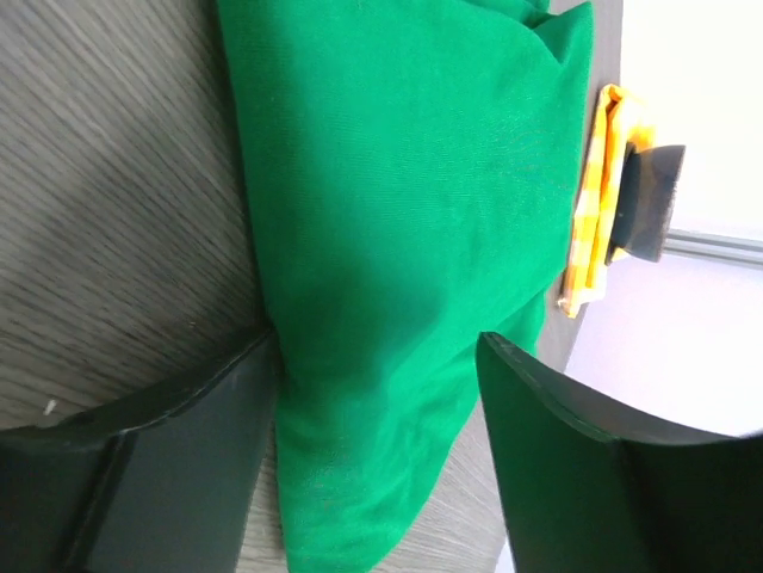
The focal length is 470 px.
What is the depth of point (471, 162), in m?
0.17
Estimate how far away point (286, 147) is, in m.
0.11
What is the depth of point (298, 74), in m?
0.10
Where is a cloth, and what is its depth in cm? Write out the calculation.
Position in the image: (624, 124)
Edges: (590, 301), (631, 94)
Apparent size = √((631 − 590)² + (301 − 94)²) = 211 px
Physical size ≈ 21.8 cm
Depth = focal length × physical size / apparent size = 470 × 21.8 / 211 = 48.6 cm
